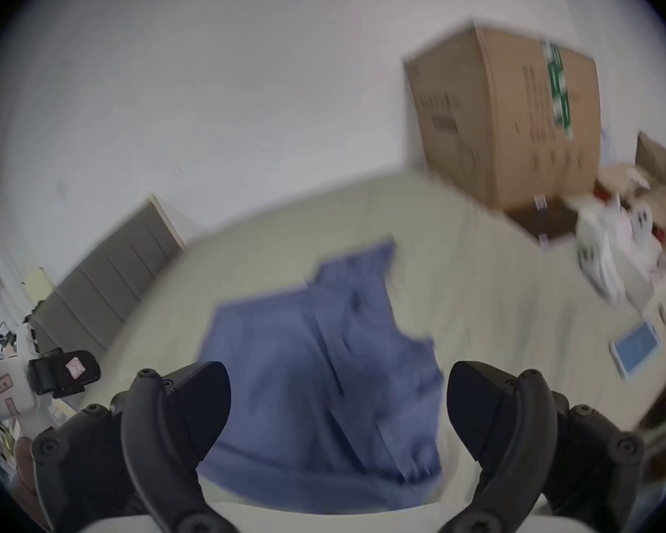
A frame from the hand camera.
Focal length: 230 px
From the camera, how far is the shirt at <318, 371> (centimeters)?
34.7 centimeters
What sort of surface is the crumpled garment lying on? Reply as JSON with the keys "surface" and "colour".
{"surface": "a bed-like surface covered with a sheet", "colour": "pale cream-green"}
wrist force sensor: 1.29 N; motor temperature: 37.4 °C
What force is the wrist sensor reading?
The wrist force sensor reads 1.29 N.
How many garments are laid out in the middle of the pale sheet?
Just one
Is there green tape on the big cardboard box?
Yes, there is a strip of green and white tape on the box.
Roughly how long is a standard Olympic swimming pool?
50 metres
